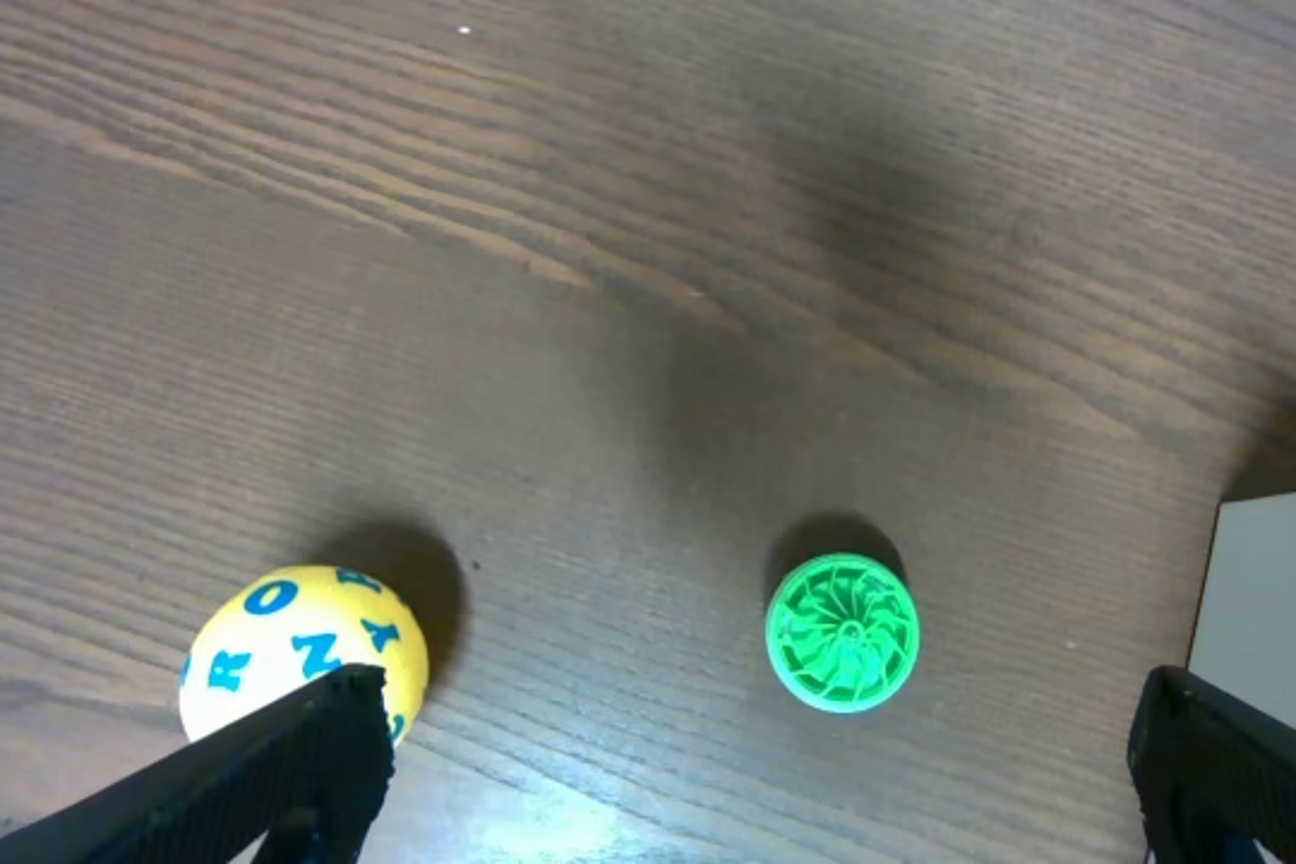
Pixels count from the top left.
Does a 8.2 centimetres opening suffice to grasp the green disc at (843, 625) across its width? yes
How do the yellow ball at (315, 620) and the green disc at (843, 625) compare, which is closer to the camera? the yellow ball
